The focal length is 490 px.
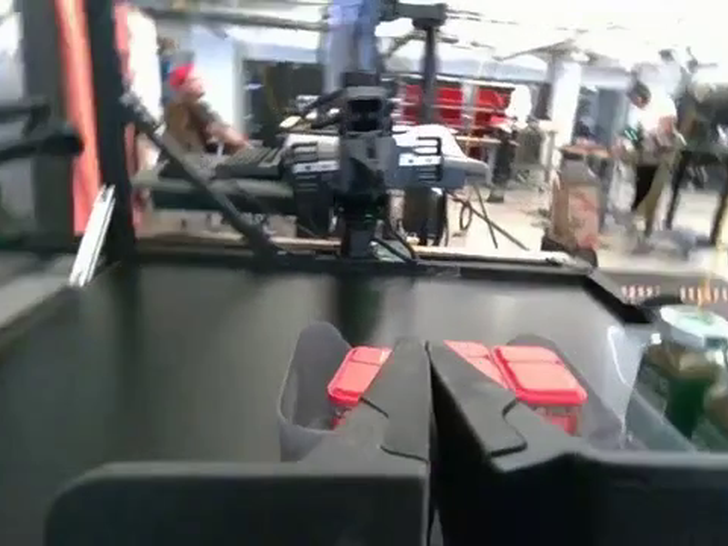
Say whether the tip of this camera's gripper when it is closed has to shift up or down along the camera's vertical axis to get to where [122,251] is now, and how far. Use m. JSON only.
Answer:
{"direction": "up", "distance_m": 0.054}

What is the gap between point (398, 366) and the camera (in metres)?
0.090

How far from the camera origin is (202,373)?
0.470 metres

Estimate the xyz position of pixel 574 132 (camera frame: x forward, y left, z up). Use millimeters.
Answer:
(4316, -1859, 1239)

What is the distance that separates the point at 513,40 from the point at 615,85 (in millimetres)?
951

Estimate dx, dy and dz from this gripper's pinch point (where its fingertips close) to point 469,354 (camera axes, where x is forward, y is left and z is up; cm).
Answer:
(23.9, -6.2, -3.8)

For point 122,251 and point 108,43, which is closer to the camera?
point 108,43

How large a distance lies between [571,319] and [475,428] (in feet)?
2.130

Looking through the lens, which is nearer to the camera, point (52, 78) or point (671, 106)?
point (52, 78)

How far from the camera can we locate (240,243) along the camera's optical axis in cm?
84.2

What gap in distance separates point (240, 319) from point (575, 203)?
10.493ft

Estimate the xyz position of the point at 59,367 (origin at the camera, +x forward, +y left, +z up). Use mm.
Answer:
(463, 284, -89)

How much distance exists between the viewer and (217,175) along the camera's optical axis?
1.233m

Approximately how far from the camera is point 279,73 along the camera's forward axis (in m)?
4.032

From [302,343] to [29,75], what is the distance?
2.768m

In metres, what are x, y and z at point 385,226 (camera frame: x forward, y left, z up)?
(0.781, -0.035, 0.073)

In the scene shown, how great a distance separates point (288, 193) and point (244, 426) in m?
0.819

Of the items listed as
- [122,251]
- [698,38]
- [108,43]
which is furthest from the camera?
[698,38]

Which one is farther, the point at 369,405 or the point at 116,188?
the point at 116,188

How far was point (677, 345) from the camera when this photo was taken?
0.354 meters

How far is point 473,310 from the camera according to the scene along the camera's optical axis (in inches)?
26.22

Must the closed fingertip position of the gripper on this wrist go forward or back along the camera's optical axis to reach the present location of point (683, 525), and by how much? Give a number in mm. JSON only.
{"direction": "back", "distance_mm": 73}

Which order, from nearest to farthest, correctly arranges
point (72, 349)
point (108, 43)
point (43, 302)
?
point (72, 349)
point (43, 302)
point (108, 43)

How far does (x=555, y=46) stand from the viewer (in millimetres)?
4155

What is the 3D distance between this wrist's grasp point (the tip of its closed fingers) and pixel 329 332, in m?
0.286

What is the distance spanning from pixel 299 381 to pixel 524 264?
578mm

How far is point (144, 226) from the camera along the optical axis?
915 millimetres
